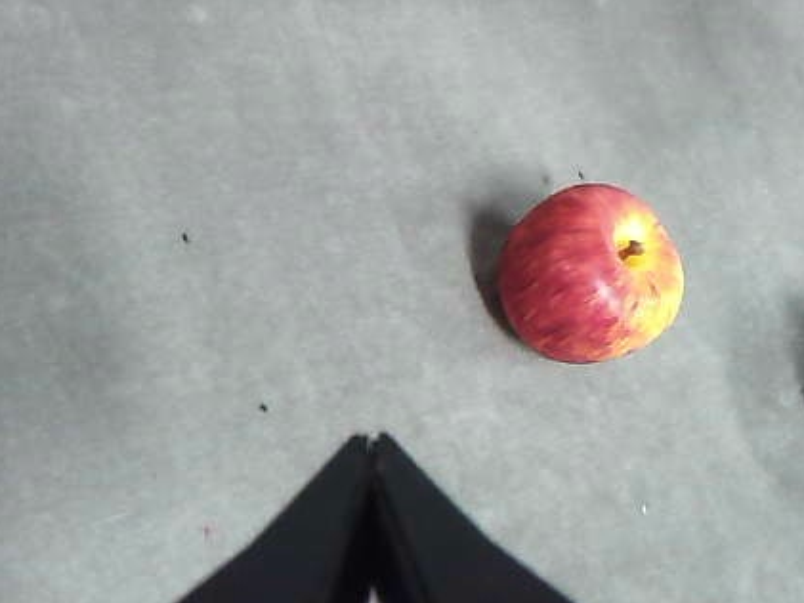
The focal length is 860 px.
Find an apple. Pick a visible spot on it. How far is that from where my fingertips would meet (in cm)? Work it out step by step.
Where the fingertips would meet: pixel (376, 495), depth ~ 12.3 cm
Apple: pixel (591, 271), depth ~ 35.3 cm
Ahead = object depth - fingertip depth = 35.3 - 12.3 = 23.0 cm
Right of the fingertips ~ 8.9 cm
Down from the fingertips ~ -3.6 cm
Straight-line distance = sqrt(ahead**2 + right**2 + down**2) = sqrt(23.0**2 + 8.9**2 + (-3.6)**2) = 24.9 cm
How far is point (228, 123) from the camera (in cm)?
36.2
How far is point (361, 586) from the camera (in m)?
0.11
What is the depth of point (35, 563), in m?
0.28
